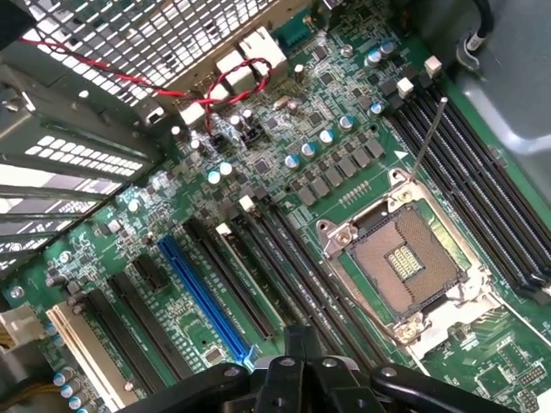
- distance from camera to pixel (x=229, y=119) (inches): 8.7
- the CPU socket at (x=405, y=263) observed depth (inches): 8.4
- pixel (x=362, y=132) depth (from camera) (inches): 8.4
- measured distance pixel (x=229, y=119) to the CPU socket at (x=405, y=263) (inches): 5.7
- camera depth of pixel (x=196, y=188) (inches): 8.8
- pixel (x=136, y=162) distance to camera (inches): 7.9
